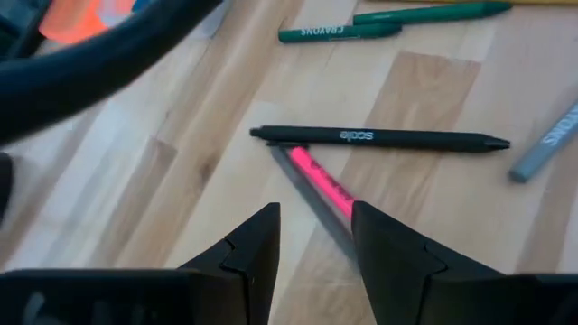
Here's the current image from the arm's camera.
Q1. Cutting the print down the middle and keeping only the left piece, would you still have most of the black pen at (x=379, y=136)?
A1. no

Q2. The black pen at (x=379, y=136) should sit in the middle of the final image. Trimming is not allowed, only adding canvas: which side, left or right?
A2. right

